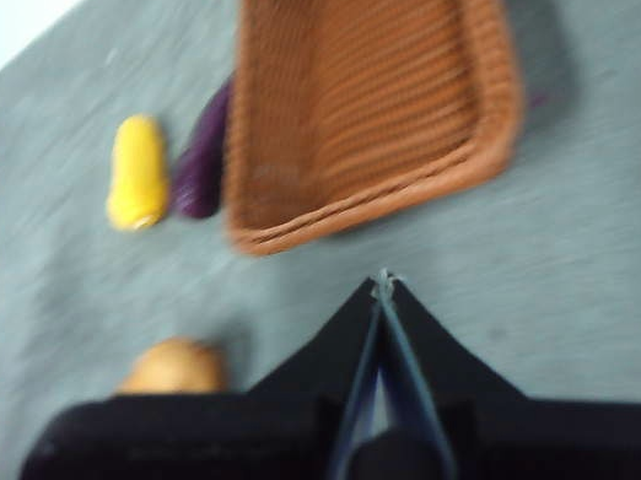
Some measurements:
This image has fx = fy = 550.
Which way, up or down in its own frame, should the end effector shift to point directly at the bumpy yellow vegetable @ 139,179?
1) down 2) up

1

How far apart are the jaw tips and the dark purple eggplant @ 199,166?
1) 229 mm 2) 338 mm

2

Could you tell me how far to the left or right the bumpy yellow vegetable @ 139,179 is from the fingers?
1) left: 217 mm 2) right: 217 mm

1

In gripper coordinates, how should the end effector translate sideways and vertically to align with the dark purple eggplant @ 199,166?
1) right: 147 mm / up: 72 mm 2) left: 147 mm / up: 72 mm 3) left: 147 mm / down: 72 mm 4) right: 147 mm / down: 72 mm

3

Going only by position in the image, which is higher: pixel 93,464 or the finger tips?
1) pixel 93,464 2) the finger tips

2

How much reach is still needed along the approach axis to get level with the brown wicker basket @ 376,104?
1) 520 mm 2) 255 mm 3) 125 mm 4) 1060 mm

2

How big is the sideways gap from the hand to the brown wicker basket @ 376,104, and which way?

Left: 7 mm

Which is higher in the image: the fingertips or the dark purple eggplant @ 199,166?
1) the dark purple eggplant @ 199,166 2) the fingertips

1

